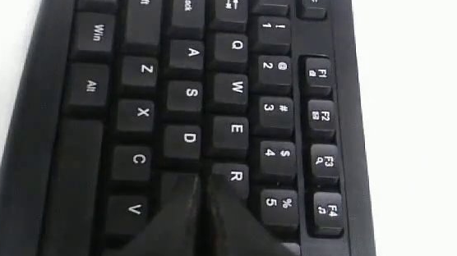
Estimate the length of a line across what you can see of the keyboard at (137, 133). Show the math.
True span ~ 14.5 cm
Edges: (7, 143), (361, 116)
Span in the image = sqrt((361 - 7)**2 + (143 - 116)**2) = 355 px
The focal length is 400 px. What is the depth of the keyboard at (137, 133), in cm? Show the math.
Distance from the camera = focal length * true span / span in the image = 400 * 14.5 / 355 = 16.3 cm
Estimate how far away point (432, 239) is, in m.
0.18
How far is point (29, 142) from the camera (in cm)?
15.8
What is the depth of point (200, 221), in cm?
10.0
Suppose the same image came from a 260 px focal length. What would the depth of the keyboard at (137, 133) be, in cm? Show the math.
Distance from the camera = focal length * true span / span in the image = 260 * 14.5 / 355 = 10.6 cm
